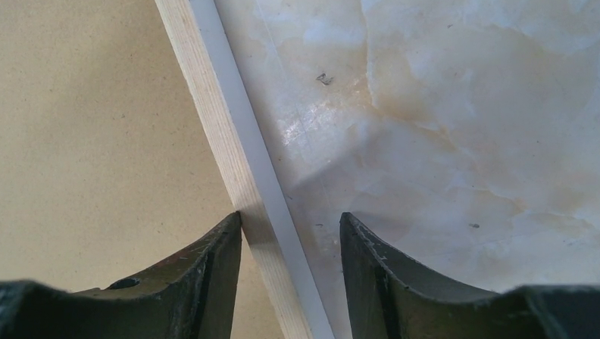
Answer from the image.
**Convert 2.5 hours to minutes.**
2.5 hours is 150 minutes.

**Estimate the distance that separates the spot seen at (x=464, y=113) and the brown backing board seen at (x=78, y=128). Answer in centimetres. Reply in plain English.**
Roughly 19 centimeters.

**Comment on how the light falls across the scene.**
The light is fairly soft, with a mild bright reflection on the glossy surface and some soft shadow near the gripper.

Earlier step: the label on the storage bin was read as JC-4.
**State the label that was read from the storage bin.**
The storage bin's label was read as JC-4.

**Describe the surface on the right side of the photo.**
It is a pale, glossy, marbled surface with tan veining and a few dark marks.

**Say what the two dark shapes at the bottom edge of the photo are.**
They are most likely the black fingers of the gripper that the camera is mounted on.

